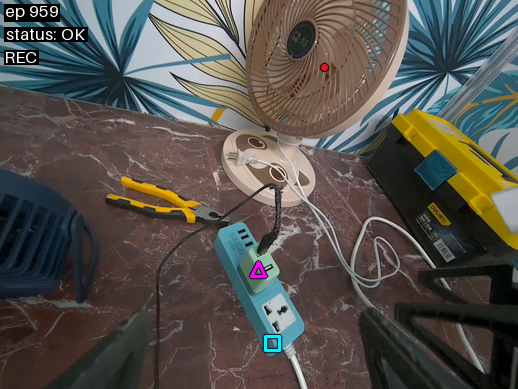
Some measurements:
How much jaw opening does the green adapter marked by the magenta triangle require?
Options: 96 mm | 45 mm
45 mm
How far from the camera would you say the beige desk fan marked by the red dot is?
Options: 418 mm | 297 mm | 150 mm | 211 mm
297 mm
